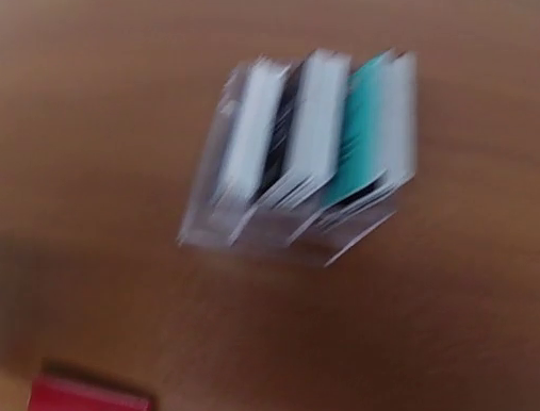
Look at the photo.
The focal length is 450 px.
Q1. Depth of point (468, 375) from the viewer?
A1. roughly 22.5cm

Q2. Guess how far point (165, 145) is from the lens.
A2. roughly 30.2cm

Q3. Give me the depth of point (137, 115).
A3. roughly 31.6cm

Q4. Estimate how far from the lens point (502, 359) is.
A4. roughly 22.7cm

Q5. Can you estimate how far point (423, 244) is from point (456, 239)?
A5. roughly 2.3cm

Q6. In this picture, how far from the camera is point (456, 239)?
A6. roughly 26.2cm

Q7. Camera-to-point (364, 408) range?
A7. roughly 22.0cm

